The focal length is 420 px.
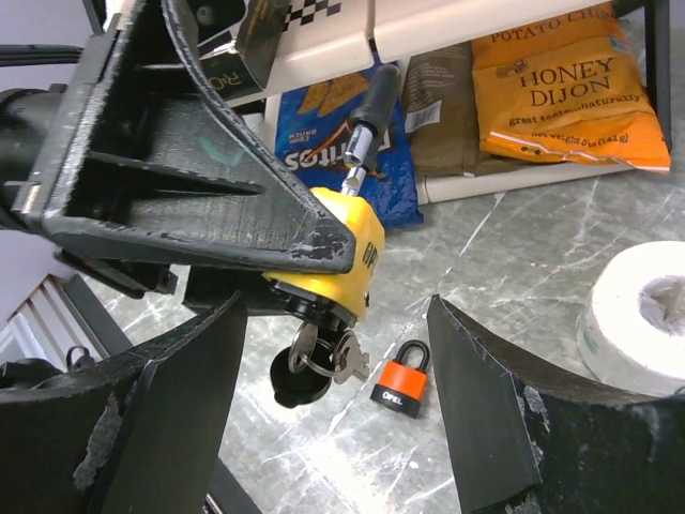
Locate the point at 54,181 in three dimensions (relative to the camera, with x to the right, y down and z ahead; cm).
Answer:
(-8.2, -2.0, 11.6)

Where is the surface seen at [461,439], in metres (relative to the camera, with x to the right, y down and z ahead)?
(0.028, 0.046, 0.104)

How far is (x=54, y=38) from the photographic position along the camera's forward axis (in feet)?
1.803

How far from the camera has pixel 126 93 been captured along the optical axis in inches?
5.20

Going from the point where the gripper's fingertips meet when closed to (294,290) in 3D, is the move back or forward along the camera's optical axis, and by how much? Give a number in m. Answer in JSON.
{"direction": "back", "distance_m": 0.021}

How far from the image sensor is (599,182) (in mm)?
439

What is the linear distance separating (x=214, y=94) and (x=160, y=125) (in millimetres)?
22

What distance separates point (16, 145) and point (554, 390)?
181 millimetres

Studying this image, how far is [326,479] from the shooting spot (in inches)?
16.00

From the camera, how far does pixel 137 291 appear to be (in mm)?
168

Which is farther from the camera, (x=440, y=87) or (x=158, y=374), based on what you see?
(x=440, y=87)

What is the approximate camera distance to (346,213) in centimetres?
13.1

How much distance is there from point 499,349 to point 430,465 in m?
0.334

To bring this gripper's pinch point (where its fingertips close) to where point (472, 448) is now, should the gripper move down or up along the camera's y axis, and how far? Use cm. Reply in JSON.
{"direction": "down", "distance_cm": 2.6}

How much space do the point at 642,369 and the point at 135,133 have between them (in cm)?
32.6

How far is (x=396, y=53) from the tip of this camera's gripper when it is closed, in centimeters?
23.9

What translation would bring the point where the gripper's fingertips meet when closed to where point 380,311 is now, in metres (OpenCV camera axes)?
(0.038, 0.043, 0.314)

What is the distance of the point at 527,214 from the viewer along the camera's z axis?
1.482 ft

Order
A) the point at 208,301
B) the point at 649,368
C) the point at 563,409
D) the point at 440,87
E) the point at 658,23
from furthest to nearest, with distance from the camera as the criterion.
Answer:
1. the point at 440,87
2. the point at 658,23
3. the point at 649,368
4. the point at 208,301
5. the point at 563,409

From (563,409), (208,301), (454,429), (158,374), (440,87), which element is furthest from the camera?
(440,87)

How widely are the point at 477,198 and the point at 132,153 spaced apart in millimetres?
410

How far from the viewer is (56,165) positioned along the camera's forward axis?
118 mm

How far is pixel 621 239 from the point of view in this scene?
40.7cm

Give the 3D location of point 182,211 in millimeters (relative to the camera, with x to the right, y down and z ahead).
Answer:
(-51, -13, 127)

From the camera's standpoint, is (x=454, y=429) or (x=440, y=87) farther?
(x=440, y=87)

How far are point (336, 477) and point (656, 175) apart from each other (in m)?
0.438

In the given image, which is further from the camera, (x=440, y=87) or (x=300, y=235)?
(x=440, y=87)
